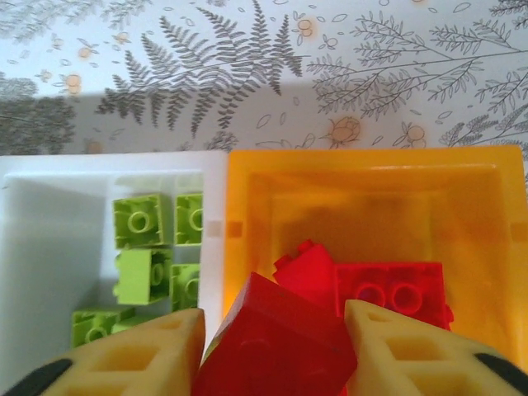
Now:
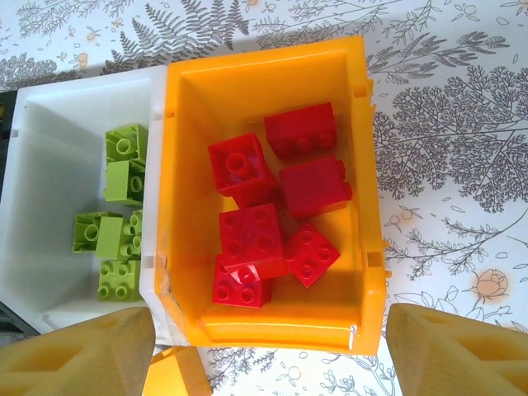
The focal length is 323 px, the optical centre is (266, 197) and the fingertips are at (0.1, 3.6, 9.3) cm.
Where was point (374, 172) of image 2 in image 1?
out of view
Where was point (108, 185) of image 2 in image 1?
[121, 279]
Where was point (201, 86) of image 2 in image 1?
[272, 178]
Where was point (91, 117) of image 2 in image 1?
[91, 183]
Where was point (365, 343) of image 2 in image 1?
out of view
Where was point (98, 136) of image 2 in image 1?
[97, 197]
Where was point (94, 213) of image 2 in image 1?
[99, 311]
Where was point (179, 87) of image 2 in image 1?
[246, 191]
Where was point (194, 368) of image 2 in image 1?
out of view
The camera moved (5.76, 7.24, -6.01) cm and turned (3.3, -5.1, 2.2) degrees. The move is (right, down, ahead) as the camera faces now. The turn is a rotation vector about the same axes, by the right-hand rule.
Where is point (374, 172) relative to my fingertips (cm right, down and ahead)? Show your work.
Same point in image 1: out of view, so can't triangulate
Depth: about 16.2 cm
Right of the camera = (x - centre x) * depth / focal length = (374 - 266) * 16.2 / 323 = 5.4 cm
Down from the camera = (y - centre y) * depth / focal length = (172 - 197) * 16.2 / 323 = -1.3 cm
Offset = (right, down, depth) - fingertips = (5.4, -1.3, 16.2) - (0.1, 3.6, 9.3) = (5.3, -4.9, 6.9) cm
Between the fingers? no
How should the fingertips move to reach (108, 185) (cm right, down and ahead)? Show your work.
Same point in image 1: (121, 279)
Lens distortion: small
Corrected for the turn = (121, 279) rotated by (-3.3, 5.1, -2.2) degrees = (156, 301)
Disparity in y = 301 - 185 = 116 px
Pixels from centre = 301 - 197 = 104 px
Depth = (focal length * move down - pixels from centre * move ahead) / disparity = (323 * 7.24 - 104 * (-6.01)) / 116 = (2338.52 - (-625.04)) / 116 = 2963.56 / 116 = 25.5 cm
Right of the camera = (x - centre x) * depth / focal length = (108 - 266) * 25.5 / 323 = -12.5 cm
Down from the camera = (y - centre y) * depth / focal length = (185 - 197) * 25.5 / 323 = -0.9 cm
Offset = (right, down, depth) - fingertips = (-12.5, -0.9, 25.5) - (0.1, 3.6, 9.3) = (-12.6, -4.5, 16.2) cm
Between the fingers? no
